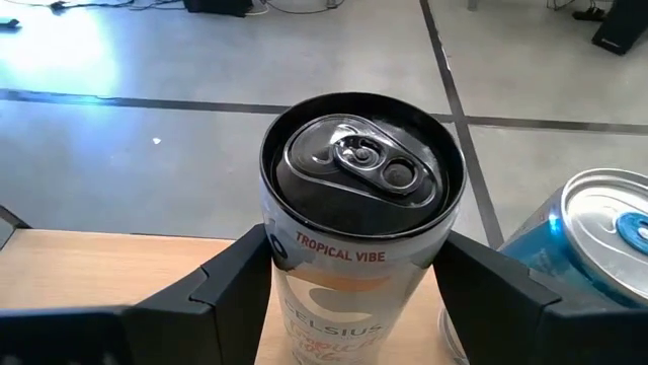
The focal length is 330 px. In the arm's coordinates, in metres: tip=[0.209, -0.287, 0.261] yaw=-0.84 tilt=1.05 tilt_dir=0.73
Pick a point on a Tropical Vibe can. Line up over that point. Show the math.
Tropical Vibe can: at (356, 219)
Spot straight below the gripper: (362, 238)
Error right in the image ≈ -0.004 m
Error up in the image ≈ -0.012 m (measured parallel to the ground, though from here the point appears above the landing spot)
Image right, in the arm's axes = (cos(yaw), sin(yaw)) = (cos(-0.84), sin(-0.84)) = (0.667, -0.745)
Image up, in the arm's axes = (-sin(yaw), cos(yaw)) = (0.745, 0.667)
Move = error right × image right + error up × image up = -0.004 × (0.667, -0.745) + (-0.012) × (0.745, 0.667) = (-0.012, -0.005) m
Target = tip + move = (0.209, -0.287) + (-0.012, -0.005) = (0.197, -0.292) m
Length of the move = √((-0.012)² + (-0.005)²) = 0.013 m
Lined up to begin with (within 0.02 m)? 0.013 < 0.02, so yes
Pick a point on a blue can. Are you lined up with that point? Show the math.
Blue can: at (593, 243)
Spot straight below the gripper: (362, 238)
Error right in the image ≈ 0.070 m
Error up in the image ≈ -0.005 m
Image right, in the arm's axes = (cos(yaw), sin(yaw)) = (cos(-0.84), sin(-0.84)) = (0.667, -0.745)
Image up, in the arm's axes = (-sin(yaw), cos(yaw)) = (0.745, 0.667)
Move = error right × image right + error up × image up = 0.070 × (0.667, -0.745) + (-0.005) × (0.745, 0.667) = (0.043, -0.055) m
Target = tip + move = (0.209, -0.287) + (0.043, -0.055) = (0.252, -0.342) m
Length of the move = √(0.043² + (-0.055)²) = 0.070 m
Lined up (within 0.02 m)? 0.070 ≥ 0.02, so no
